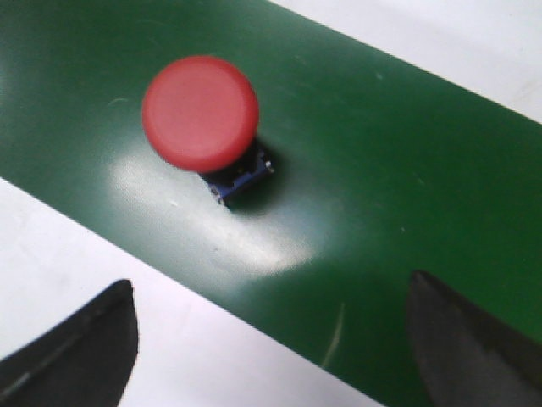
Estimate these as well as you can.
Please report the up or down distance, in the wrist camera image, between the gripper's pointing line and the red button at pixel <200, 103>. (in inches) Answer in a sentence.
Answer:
That's 2.0 in up, gripper frame.
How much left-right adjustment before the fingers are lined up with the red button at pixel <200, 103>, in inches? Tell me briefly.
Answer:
0.9 in to the left, more or less.
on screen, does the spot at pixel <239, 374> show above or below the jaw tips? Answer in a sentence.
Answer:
In the picture, the spot at pixel <239, 374> is below the jaw tips.
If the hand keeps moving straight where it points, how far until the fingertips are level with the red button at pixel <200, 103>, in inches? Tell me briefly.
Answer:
Something like 1.3 in.
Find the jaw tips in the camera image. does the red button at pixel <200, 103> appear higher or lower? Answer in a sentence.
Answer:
In the camera image, the red button at pixel <200, 103> appears higher than the jaw tips.
